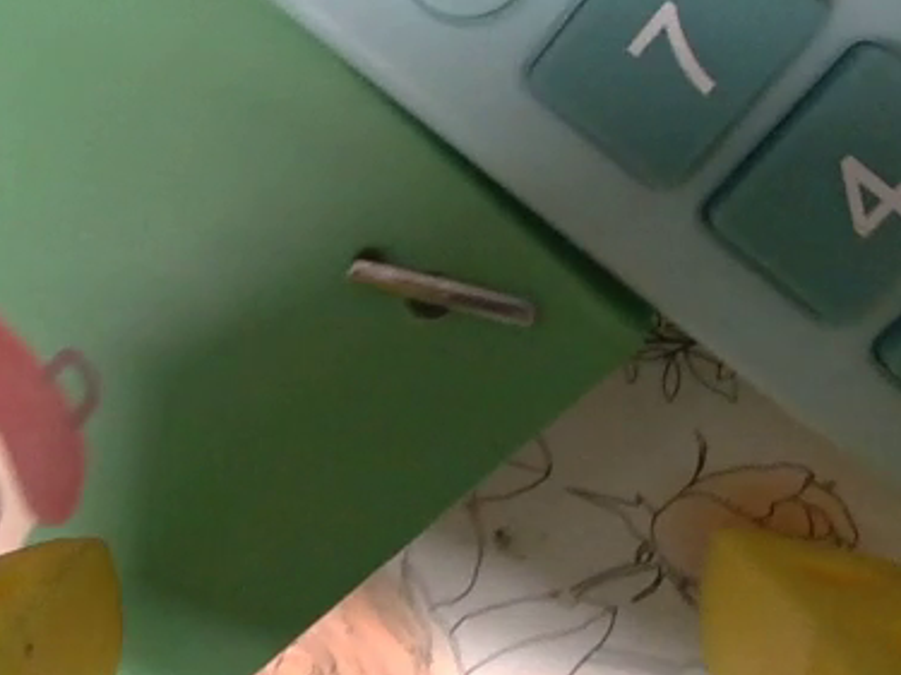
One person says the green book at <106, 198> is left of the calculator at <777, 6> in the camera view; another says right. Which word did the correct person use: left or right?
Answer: left
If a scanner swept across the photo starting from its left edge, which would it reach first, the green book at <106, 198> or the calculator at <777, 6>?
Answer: the green book
